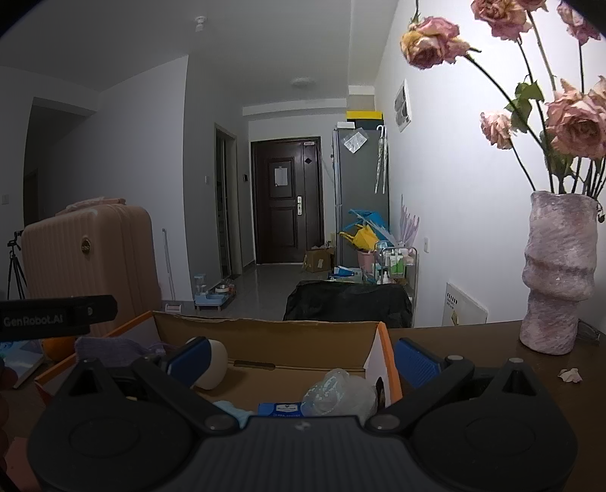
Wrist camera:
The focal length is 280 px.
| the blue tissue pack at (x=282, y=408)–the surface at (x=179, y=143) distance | 2.8m |
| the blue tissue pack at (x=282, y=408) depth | 0.2m |
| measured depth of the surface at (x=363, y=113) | 2.7m |
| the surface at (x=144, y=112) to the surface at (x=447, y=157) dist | 2.8m |
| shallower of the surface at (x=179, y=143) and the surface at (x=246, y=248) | The surface at (x=179, y=143) |
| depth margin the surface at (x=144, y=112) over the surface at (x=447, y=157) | 1.1m |
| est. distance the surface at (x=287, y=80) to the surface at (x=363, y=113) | 1.2m |
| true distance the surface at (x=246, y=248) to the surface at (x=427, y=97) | 3.5m |
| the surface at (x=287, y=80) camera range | 3.1m |
